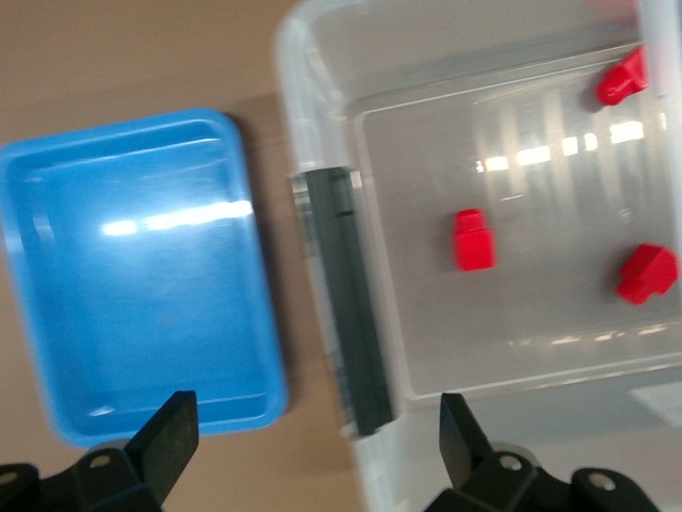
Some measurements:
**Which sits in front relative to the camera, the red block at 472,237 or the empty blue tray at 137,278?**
The red block

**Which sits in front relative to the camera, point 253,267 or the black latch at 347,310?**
The black latch at 347,310

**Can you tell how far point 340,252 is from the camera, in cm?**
25.9 centimetres

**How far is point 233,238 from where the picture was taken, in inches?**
17.3 inches

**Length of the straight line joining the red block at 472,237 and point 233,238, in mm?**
243 millimetres

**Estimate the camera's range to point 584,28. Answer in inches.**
14.9 inches

